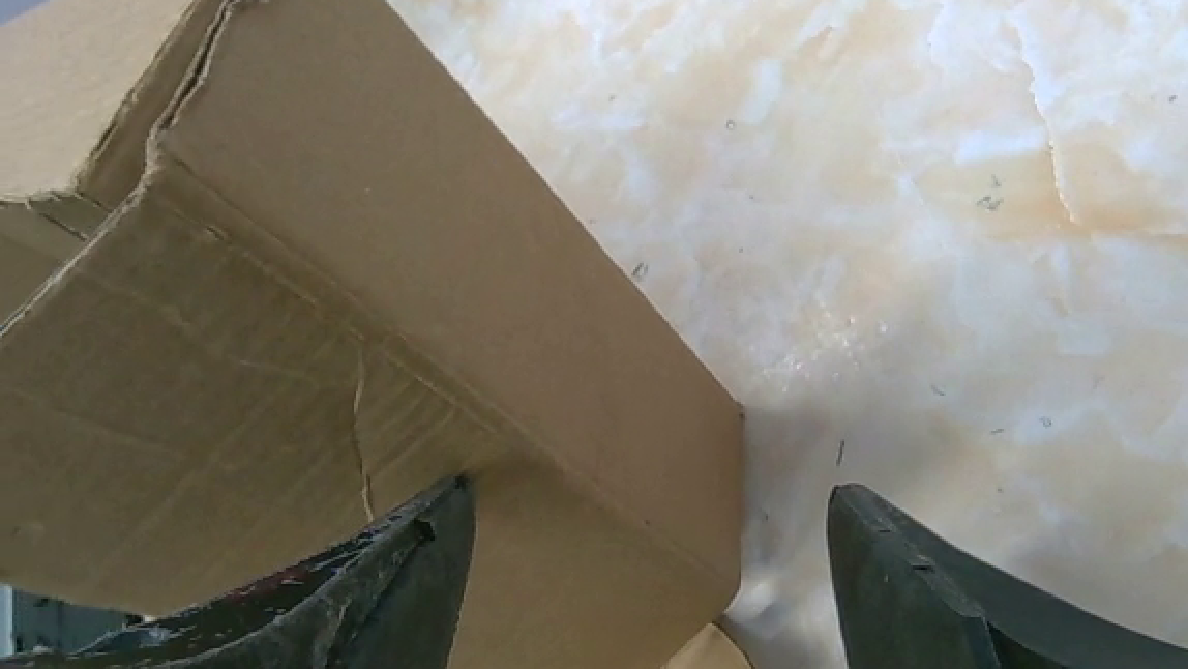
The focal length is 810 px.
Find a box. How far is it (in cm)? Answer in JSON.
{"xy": [297, 293], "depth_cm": 11.3}
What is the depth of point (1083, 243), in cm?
21.2
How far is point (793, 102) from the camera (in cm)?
27.6
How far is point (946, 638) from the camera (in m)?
0.090
